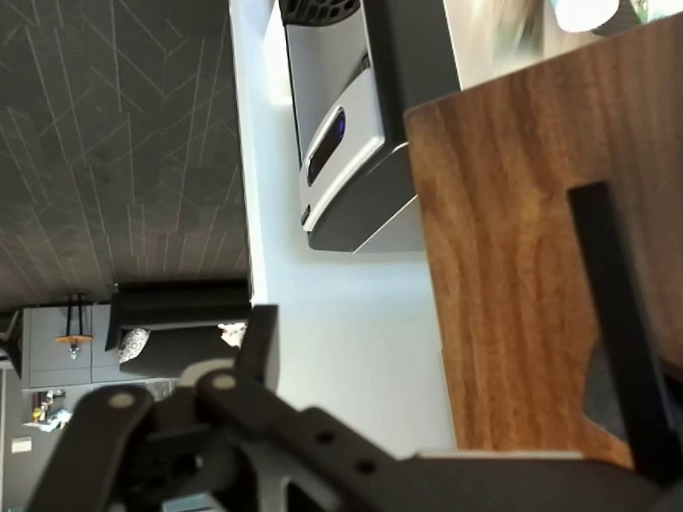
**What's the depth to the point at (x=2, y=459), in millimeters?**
6348 mm, roughly.

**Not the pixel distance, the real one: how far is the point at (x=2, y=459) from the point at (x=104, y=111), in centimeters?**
~545.9 cm

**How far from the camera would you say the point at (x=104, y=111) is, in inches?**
Its depth is about 105.6 in.

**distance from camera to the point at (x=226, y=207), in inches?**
Approximately 153.7 in.

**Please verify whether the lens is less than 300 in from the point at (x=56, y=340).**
Yep.

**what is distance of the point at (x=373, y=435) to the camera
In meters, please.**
About 0.968 m.

